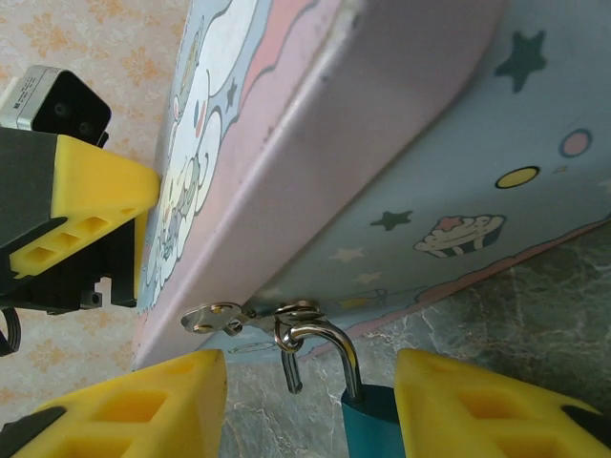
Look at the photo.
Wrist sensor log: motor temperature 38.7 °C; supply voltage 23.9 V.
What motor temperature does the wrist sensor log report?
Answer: The reported motor temperature is 38.7 °C.
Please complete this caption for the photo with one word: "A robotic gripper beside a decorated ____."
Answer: Box
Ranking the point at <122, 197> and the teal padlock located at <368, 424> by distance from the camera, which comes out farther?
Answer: The point at <122, 197>
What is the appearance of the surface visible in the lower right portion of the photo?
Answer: It is a dark grey-green surface with a marbled pattern of lighter veins.
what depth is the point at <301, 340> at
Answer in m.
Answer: 0.094m
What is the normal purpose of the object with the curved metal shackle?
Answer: It is normally used to secure something shut so that it cannot be opened without authorisation.
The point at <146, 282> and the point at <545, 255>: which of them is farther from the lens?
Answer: The point at <146, 282>
